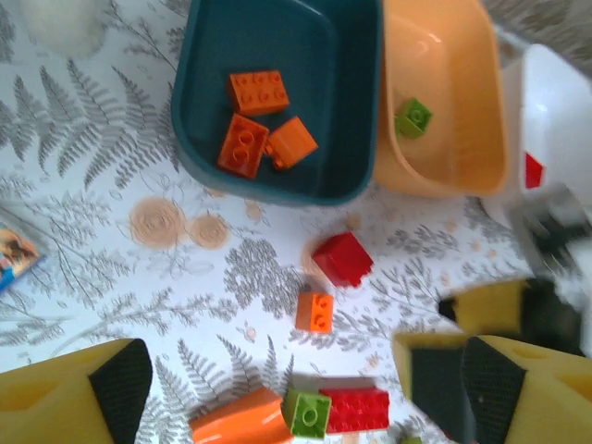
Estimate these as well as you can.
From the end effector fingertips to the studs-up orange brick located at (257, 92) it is 26.7 centimetres.
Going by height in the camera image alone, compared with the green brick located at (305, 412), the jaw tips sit higher.
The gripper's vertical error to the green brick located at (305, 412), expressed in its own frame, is 18.8 centimetres down.
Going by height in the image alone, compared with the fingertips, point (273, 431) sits lower.
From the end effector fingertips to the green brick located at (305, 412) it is 22.4 centimetres.
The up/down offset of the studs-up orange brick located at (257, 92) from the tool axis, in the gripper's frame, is 3.7 centimetres up.
